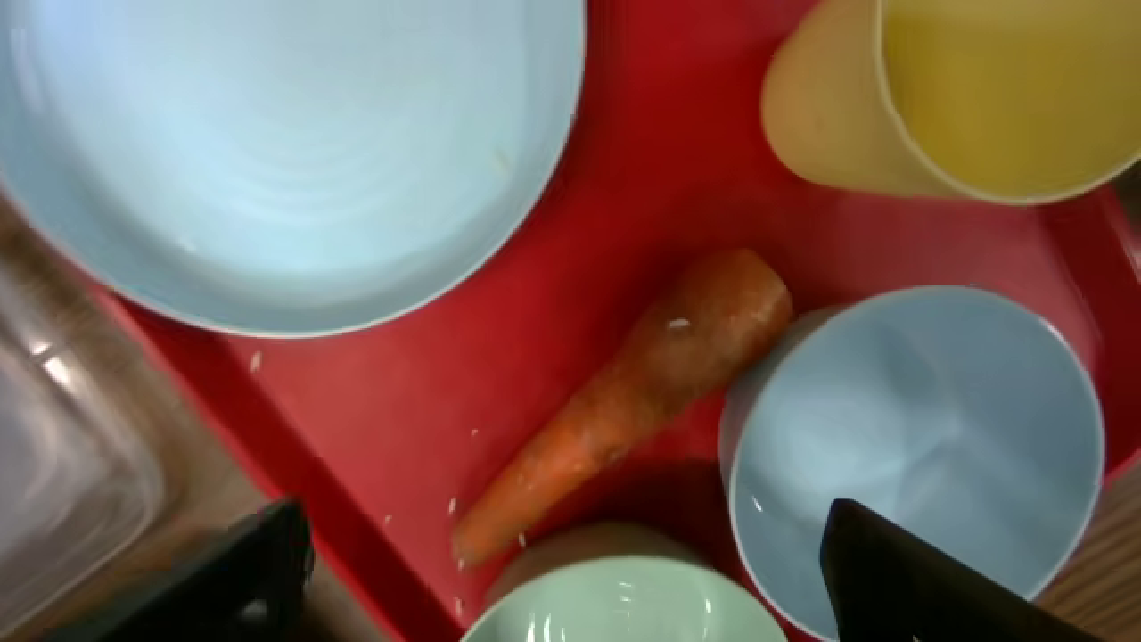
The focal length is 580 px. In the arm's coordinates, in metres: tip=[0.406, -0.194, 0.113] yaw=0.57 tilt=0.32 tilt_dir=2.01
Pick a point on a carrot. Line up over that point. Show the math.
Carrot: pixel (628, 396)
Going straight down, the gripper lands at: (554, 372)
Offset right in the image ~ 0.022 m
Offset up in the image ~ 0.000 m
Image right, in the arm's axes = (cos(yaw), sin(yaw)) = (cos(0.57), sin(0.57)) = (0.842, 0.540)
Image up, in the arm's axes = (-sin(yaw), cos(yaw)) = (-0.540, 0.842)
Move = offset right * image right + offset up * image up = 0.022 * (0.842, 0.540) + 0.000 * (-0.540, 0.842) = (0.019, 0.012) m
Goal = tip + move = (0.406, -0.194) + (0.019, 0.012) = (0.425, -0.182) m
Distance to move = sqrt(0.019**2 + 0.012**2) = 0.022 m
Lined up before moving (within 0.02 m)? 0.022 >= 0.02, so no
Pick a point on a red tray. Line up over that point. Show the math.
Red tray: pixel (615, 214)
Going straight down, the gripper lands at: (554, 372)
Offset right in the image ~ 0.021 m
Offset up in the image ~ 0.057 m
Image right, in the arm's axes = (cos(yaw), sin(yaw)) = (cos(0.57), sin(0.57)) = (0.842, 0.540)
Image up, in the arm's axes = (-sin(yaw), cos(yaw)) = (-0.540, 0.842)
Move = offset right * image right + offset up * image up = 0.021 * (0.842, 0.540) + 0.057 * (-0.540, 0.842) = (-0.013, 0.059) m
Goal = tip + move = (0.406, -0.194) + (-0.013, 0.059) = (0.393, -0.135) m
Distance to move = sqrt((-0.013)**2 + 0.059**2) = 0.060 m
Lined up before moving (within 0.02 m)? 0.060 >= 0.02, so no
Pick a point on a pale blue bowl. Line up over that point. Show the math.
Pale blue bowl: pixel (910, 448)
Going straight down, the gripper lands at: (554, 372)
Offset right in the image ~ 0.136 m
Offset up in the image ~ -0.030 m
Image right, in the arm's axes = (cos(yaw), sin(yaw)) = (cos(0.57), sin(0.57)) = (0.842, 0.540)
Image up, in the arm's axes = (-sin(yaw), cos(yaw)) = (-0.540, 0.842)
Move = offset right * image right + offset up * image up = 0.136 * (0.842, 0.540) + (-0.030) * (-0.540, 0.842) = (0.131, 0.048) m
Goal = tip + move = (0.406, -0.194) + (0.131, 0.048) = (0.537, -0.146) m
Distance to move = sqrt(0.131**2 + 0.048**2) = 0.140 m
Lined up before moving (within 0.02 m)? 0.140 >= 0.02, so no
